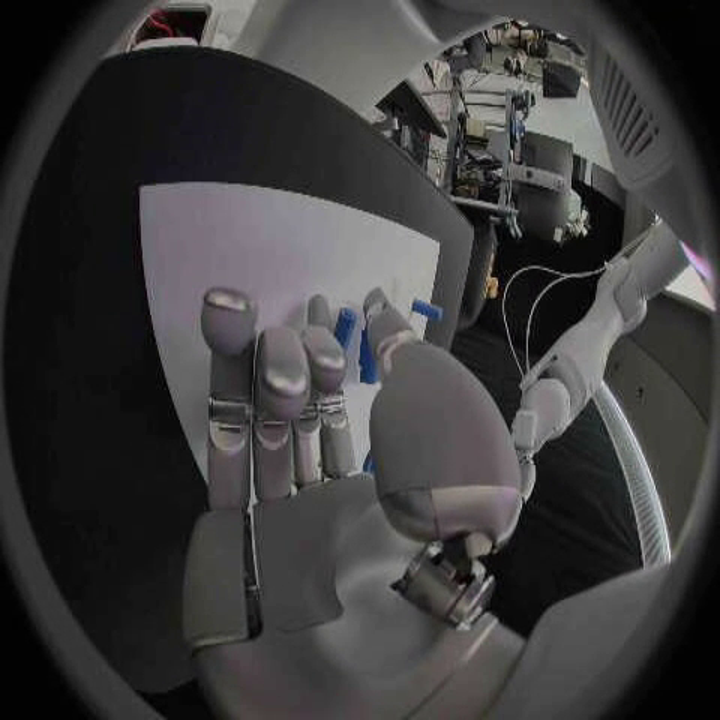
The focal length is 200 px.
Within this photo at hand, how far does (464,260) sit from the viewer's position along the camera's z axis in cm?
51.4

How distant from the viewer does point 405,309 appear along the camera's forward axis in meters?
0.27

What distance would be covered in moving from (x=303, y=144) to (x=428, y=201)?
212 millimetres

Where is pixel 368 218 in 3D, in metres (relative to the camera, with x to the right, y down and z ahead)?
(0.012, -0.101, 0.163)

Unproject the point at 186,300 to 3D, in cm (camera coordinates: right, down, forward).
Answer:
(-8.6, -2.4, 8.0)

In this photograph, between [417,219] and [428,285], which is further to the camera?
[428,285]

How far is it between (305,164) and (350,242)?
0.209 feet

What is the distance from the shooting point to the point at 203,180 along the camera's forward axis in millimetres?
67

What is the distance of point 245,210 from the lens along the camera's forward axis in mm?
89

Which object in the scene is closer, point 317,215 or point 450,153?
point 317,215

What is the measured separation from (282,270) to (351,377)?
0.395 ft

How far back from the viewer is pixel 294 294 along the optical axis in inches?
5.21

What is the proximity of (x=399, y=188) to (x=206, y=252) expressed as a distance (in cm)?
19.4

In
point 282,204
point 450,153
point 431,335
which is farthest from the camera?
point 450,153

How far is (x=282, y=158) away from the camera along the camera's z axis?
9.2 centimetres

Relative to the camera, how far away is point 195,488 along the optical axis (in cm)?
11.1

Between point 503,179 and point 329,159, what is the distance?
50.12 inches

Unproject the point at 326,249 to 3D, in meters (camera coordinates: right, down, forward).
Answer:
(-0.021, -0.065, 0.141)

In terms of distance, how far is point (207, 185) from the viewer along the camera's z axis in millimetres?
69

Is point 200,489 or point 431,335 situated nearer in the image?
point 200,489

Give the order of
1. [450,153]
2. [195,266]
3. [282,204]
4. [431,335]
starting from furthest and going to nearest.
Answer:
[450,153]
[431,335]
[282,204]
[195,266]

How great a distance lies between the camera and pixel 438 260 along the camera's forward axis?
0.34 metres

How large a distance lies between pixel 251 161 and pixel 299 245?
0.174 feet
